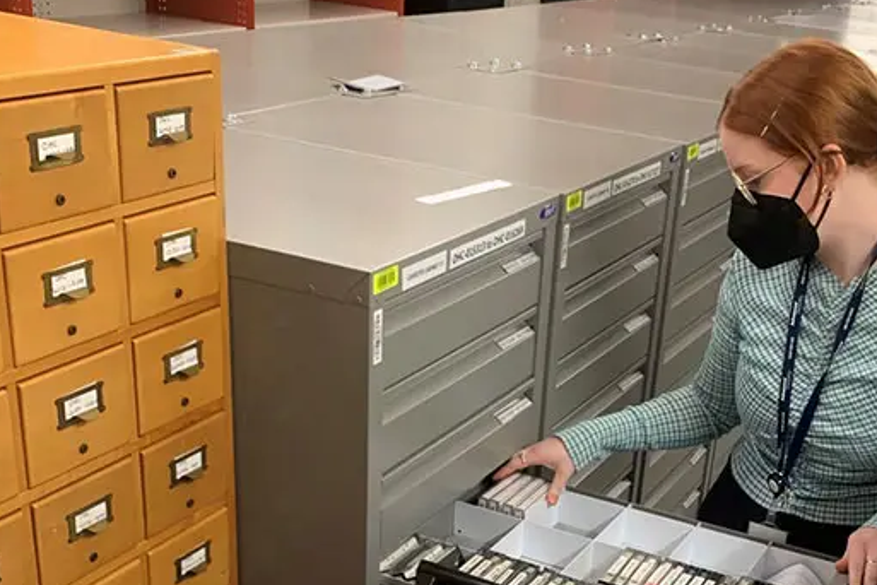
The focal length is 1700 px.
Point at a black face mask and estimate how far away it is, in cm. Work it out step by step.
Location: (773, 228)
Endpoints: (729, 223), (819, 236)
Span in pixels = sqrt((819 - 729)^2 + (236 - 223)^2) = 91 px
Actual span ≈ 12.2 cm
Distance = focal length * actual span / span in pixels = 1700 * 12.2 / 91 = 227.9 cm
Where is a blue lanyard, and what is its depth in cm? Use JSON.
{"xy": [792, 356], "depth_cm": 236.6}
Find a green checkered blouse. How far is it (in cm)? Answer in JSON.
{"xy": [871, 402], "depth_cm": 233.5}
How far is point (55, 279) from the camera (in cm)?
198.3
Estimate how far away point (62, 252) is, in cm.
198.5
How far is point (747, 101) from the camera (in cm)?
224.9
